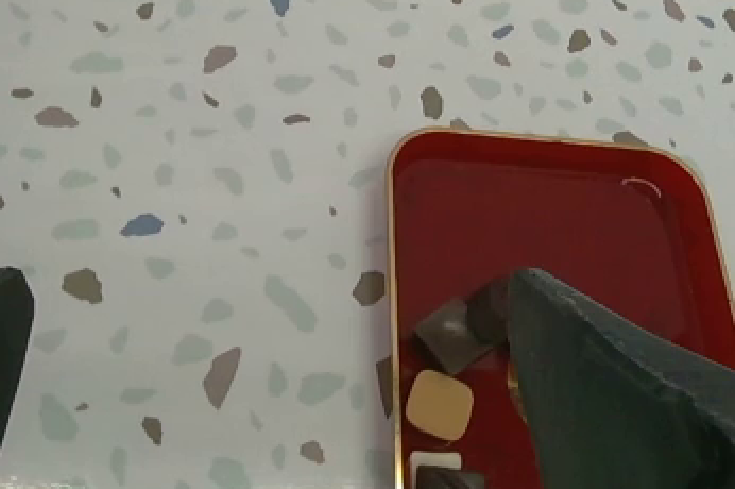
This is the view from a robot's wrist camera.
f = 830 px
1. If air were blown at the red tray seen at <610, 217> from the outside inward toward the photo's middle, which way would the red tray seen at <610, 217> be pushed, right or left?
left
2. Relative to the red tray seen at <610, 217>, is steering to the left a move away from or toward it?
away from
